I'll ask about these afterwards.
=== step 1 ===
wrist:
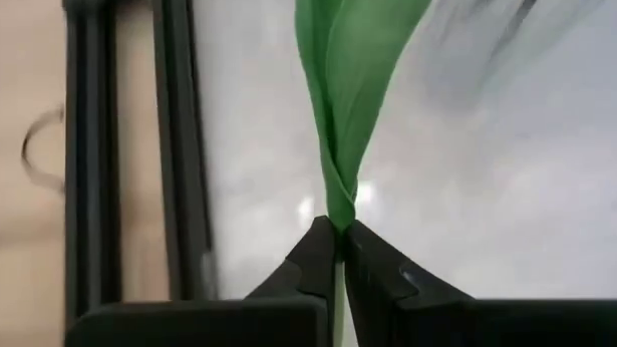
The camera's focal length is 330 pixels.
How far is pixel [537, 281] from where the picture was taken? 18 centimeters
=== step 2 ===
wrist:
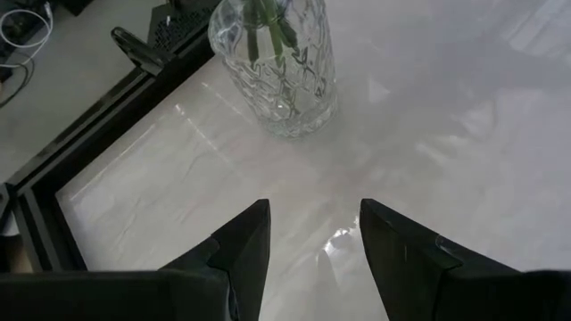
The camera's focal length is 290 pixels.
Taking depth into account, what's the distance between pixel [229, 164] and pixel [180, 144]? 5 centimeters
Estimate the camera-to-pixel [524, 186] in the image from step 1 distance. 19 centimeters
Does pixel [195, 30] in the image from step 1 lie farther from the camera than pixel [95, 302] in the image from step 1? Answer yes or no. yes
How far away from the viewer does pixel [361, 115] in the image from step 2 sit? 20 centimeters
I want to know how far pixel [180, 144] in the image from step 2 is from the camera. 23 centimeters
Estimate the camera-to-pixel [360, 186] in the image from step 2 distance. 19 centimeters
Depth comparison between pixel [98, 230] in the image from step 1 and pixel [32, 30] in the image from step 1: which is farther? pixel [32, 30] in the image from step 1
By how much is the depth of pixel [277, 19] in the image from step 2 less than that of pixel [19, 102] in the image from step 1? 5 centimeters
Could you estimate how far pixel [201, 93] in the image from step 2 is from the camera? 25 centimeters
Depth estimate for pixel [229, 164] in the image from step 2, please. 22 centimeters
